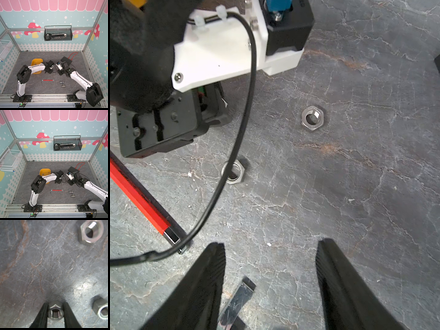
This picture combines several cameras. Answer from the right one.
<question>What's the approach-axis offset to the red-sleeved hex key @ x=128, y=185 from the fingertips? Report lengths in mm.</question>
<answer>about 114 mm</answer>
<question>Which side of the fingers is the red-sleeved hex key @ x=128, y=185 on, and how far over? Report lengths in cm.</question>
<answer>left by 15.5 cm</answer>
